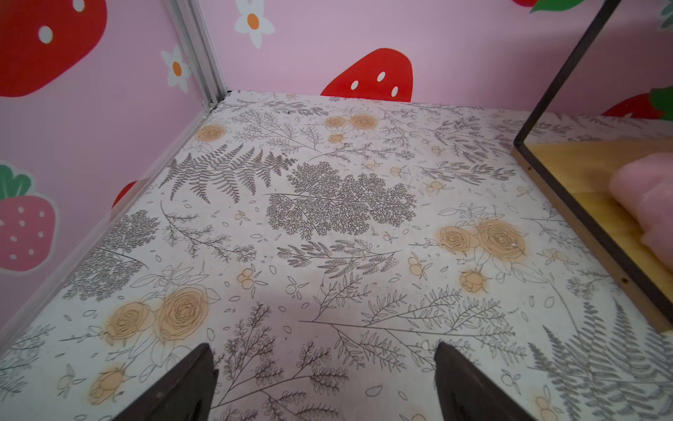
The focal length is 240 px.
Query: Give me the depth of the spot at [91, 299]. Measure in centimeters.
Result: 18.8 cm or so.
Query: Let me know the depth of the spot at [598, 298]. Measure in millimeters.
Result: 175 mm or so.
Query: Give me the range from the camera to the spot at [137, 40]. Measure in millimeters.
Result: Maybe 312 mm.
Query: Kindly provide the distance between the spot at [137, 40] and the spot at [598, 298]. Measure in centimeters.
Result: Approximately 55.0 cm.
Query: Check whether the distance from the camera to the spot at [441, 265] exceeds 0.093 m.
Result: yes
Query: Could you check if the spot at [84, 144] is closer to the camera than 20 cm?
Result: no
